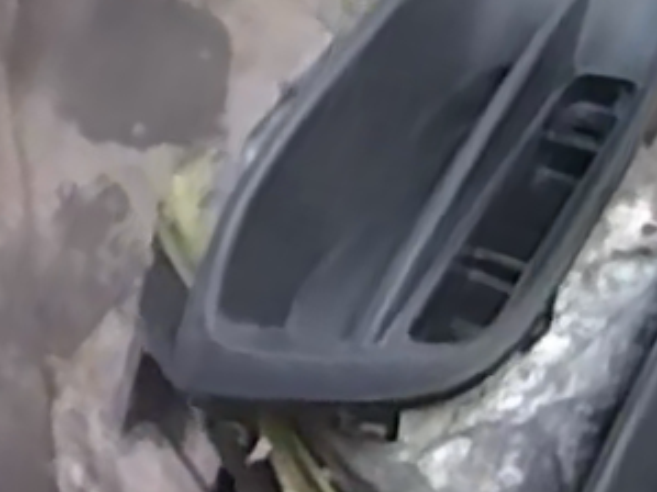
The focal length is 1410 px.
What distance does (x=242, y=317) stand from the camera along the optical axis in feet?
1.84

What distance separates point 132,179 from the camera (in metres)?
1.45

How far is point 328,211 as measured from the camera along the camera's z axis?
596mm

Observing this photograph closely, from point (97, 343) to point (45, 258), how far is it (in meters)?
0.10

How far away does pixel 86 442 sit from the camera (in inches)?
53.86

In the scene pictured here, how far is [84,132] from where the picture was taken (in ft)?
4.78

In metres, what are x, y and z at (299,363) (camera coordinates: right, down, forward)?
(-0.011, 0.044, 0.532)

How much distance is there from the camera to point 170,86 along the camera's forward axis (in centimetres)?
149.8

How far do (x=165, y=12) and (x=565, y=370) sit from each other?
3.366 feet

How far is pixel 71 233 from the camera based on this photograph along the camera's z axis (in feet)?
4.68

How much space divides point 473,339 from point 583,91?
0.15 meters

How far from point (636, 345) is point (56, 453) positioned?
86.4cm

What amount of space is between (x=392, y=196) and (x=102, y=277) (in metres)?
0.86

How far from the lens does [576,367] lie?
60.4cm

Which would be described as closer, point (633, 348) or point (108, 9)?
point (633, 348)

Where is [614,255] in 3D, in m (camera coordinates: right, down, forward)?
(0.126, 0.004, 0.622)

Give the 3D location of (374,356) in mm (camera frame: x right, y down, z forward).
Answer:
(17, 41, 530)

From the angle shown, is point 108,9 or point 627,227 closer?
point 627,227

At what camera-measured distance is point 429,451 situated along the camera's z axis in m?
0.57

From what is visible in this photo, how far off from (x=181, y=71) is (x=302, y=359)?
1.01 meters
